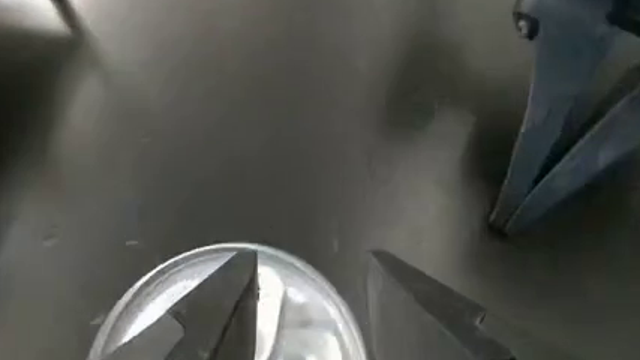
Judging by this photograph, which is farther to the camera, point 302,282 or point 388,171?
point 388,171

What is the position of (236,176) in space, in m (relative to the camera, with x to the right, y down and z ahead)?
(-0.037, -0.002, 0.208)

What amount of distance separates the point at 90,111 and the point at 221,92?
6.6 centimetres

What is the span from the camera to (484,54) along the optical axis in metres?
0.226

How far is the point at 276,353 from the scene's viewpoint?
0.152 m

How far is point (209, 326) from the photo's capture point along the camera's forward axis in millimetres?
67

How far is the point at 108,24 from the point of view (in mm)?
254

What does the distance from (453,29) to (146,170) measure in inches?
6.15

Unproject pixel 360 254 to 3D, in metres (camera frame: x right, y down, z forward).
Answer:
(0.015, 0.029, 0.189)

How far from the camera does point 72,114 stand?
230 millimetres

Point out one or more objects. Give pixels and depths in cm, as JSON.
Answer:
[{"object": "silver-lidded can", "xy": [302, 351], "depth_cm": 15.4}]

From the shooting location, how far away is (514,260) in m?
0.184

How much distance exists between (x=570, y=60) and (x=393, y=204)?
78 mm

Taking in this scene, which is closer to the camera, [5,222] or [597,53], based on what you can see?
[597,53]

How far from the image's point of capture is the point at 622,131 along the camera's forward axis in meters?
0.161

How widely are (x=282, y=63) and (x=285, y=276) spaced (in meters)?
0.111

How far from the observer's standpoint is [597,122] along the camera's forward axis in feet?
0.555

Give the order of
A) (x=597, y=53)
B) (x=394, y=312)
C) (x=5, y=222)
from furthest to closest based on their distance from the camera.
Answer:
(x=5, y=222) > (x=597, y=53) > (x=394, y=312)
